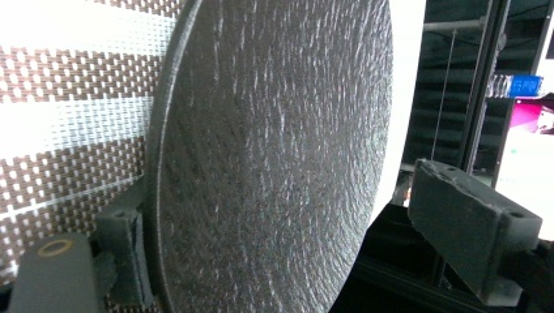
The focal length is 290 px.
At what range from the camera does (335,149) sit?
0.180 metres

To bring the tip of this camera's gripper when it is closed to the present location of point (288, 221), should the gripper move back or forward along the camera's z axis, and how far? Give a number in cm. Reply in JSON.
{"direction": "forward", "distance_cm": 3.3}

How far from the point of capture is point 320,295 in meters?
0.177

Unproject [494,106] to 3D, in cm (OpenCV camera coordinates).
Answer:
(111.4, -25.4, 143.9)

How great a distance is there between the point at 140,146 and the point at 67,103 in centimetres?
2.1

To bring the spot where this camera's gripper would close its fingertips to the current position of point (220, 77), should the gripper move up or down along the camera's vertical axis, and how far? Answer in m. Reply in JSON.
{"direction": "up", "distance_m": 0.029}

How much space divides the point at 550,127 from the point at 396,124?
141.4cm

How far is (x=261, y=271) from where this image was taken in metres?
0.127

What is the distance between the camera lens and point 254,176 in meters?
0.113

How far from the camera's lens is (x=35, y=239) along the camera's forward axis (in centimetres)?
6.5

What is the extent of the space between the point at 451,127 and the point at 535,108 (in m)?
0.387

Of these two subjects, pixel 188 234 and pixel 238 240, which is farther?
pixel 238 240

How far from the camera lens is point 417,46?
35.1cm

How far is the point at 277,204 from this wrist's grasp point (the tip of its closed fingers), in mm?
28

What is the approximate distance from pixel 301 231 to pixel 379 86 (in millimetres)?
120

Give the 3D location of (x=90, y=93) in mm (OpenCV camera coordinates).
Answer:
(-45, -15, 69)

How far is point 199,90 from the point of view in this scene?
7.1 centimetres

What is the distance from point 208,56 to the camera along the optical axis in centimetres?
7.1

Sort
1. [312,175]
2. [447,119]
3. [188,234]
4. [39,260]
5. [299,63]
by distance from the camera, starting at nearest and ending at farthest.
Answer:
[39,260] → [188,234] → [299,63] → [312,175] → [447,119]

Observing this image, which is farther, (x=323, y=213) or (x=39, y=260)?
(x=323, y=213)

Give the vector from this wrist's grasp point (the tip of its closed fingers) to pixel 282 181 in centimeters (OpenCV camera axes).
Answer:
(-0.6, 0.6, 2.3)

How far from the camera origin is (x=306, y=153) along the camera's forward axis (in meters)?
0.150

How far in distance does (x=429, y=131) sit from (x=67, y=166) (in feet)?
6.196

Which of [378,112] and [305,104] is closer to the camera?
[305,104]

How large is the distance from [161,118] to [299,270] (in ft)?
0.424

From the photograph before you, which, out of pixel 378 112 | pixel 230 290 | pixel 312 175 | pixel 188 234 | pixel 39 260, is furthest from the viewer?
pixel 378 112

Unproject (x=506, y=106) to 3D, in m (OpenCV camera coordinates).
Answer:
(1.147, -0.248, 1.405)
